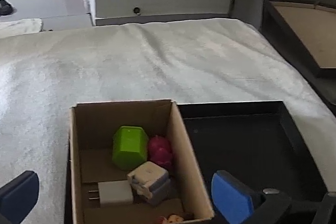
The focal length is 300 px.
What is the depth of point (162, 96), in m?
0.584
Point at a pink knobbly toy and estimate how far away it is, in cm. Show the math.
Position in the image: (161, 150)
Edge pixels: (147, 152), (173, 152)
Size in pixels = 173 − 147 = 26 px
Real size ≈ 3.6 cm
Depth = focal length × real size ÷ size in pixels = 300 × 3.6 ÷ 26 = 41.5 cm
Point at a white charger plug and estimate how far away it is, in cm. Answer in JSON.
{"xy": [115, 193], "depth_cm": 37.9}
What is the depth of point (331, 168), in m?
0.421
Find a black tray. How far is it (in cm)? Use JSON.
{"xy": [251, 133], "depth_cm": 49.1}
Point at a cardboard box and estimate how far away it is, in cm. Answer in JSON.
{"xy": [200, 181], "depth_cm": 31.9}
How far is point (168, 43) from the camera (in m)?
0.738
